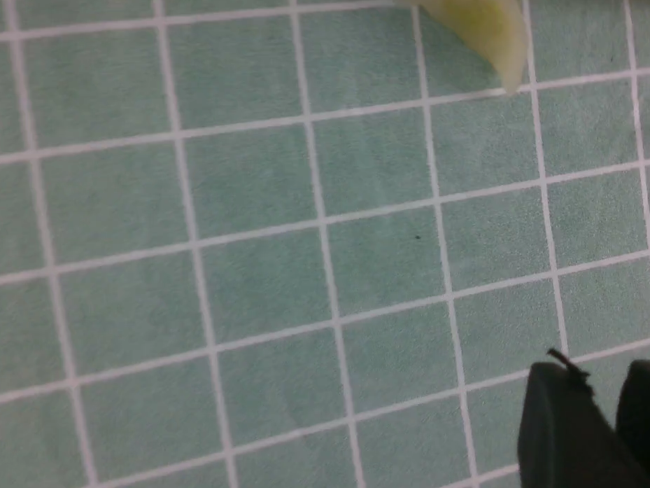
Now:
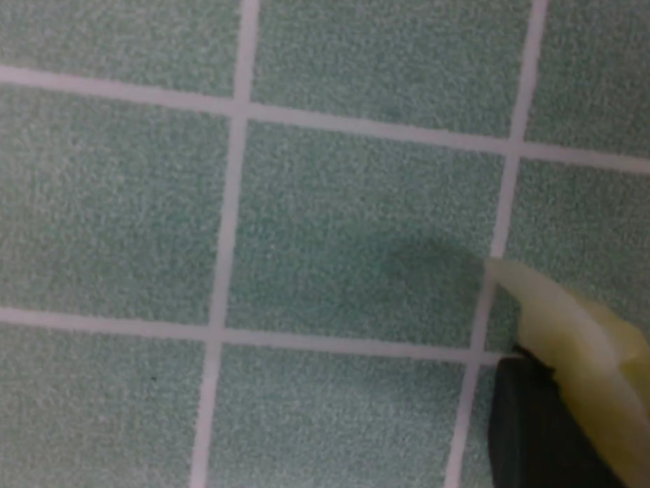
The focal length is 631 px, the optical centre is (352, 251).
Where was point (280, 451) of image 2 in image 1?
[339, 73]
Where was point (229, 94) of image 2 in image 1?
out of view
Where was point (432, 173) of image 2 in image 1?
out of view
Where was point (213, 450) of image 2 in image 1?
[309, 77]
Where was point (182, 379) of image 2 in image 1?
[287, 45]
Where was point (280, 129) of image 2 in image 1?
out of view
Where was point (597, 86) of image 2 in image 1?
out of view
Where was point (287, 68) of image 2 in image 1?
out of view
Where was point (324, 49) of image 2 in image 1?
out of view
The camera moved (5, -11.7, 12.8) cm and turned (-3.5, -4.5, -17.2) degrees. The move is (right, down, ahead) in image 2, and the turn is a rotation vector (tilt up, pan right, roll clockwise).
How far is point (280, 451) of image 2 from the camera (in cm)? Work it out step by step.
In image 1: (339, 73)
Lens distortion: small
Without the rotation = (339, 73) rotated by (3.5, 4.5, 17.2) degrees = (449, 42)
Disparity in y = 42 − 451 = -409 px
Pixels from centre = 42 − 251 = -209 px
Depth = (focal length × move down − pixels from centre × move ahead) / disparity = (631 × (-11.7) − (-209) × 12.8) / (-409) = (-7382.7 − (-2675.2)) / (-409) = -4707.5 / (-409) = 11.5 cm
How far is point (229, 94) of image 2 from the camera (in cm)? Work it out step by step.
In image 1: out of view, so can't triangulate
Depth by eye ≈ 10.2 cm
